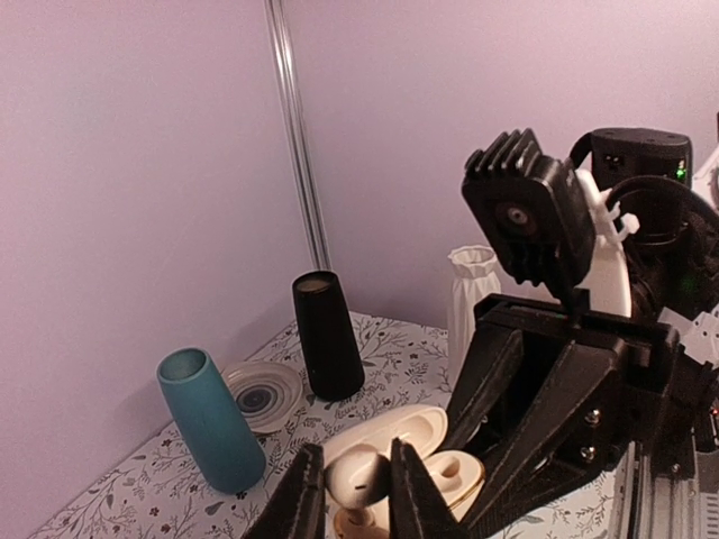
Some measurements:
In a camera frame with z pointing forward, is the z-offset from the white earbud at column 362, row 481 to the teal cup at column 211, row 421 positive or negative? Format: JSON

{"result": "positive"}

If the teal cup at column 211, row 421 is struck on the side facing away from the white earbud at column 362, row 481, which way does it get knocked from the camera's view, left or right? Format: JSON

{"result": "right"}

If someone who confuses left with right were asked to point at the object on the left here, which would they point at, the white earbud at column 362, row 481 or the teal cup at column 211, row 421? Format: JSON

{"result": "the white earbud"}

With depth measured from the camera, does `depth(the white earbud at column 362, row 481) < depth(the teal cup at column 211, row 421)` hold? Format: JSON

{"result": "yes"}

